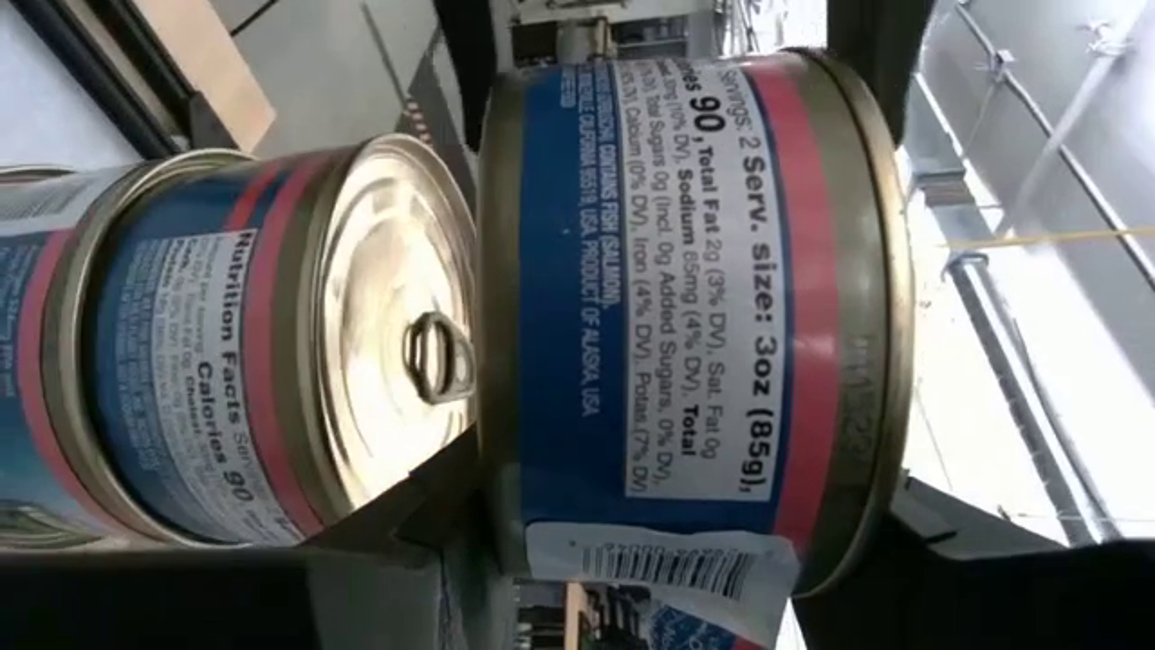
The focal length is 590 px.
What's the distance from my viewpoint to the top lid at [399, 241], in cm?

Approximately 11.7 centimetres.

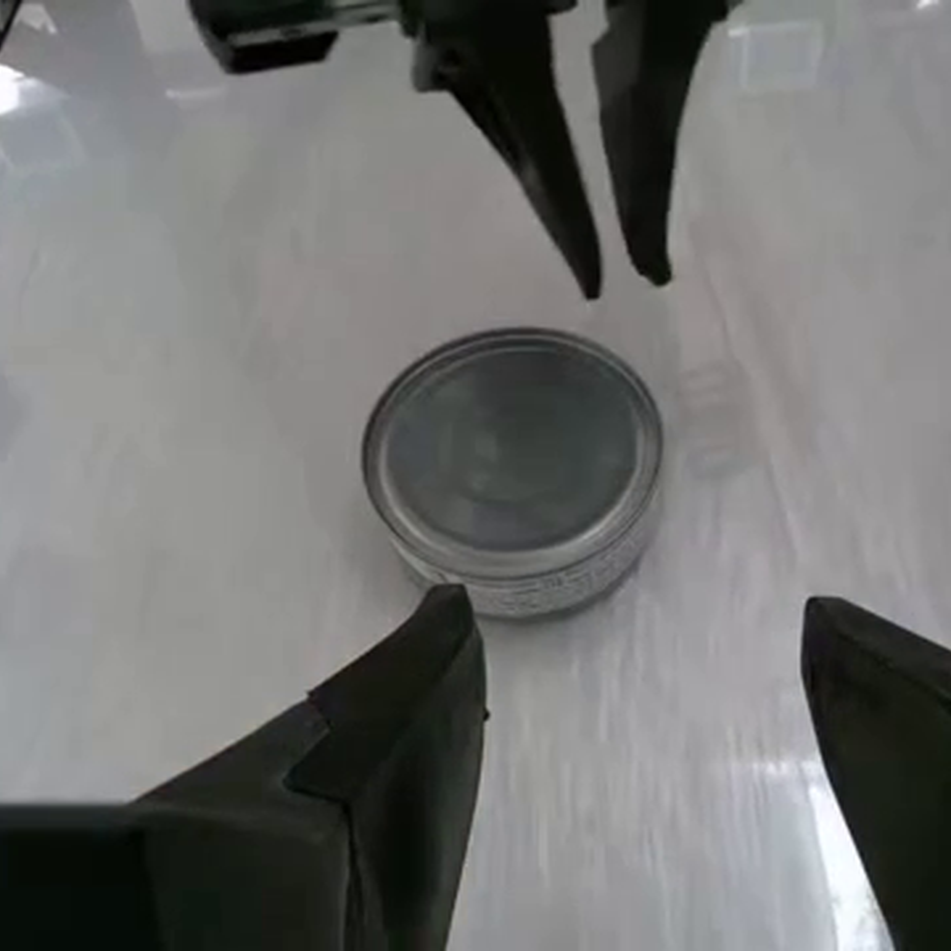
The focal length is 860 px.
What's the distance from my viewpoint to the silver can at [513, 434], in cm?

Approximately 25.0 centimetres.

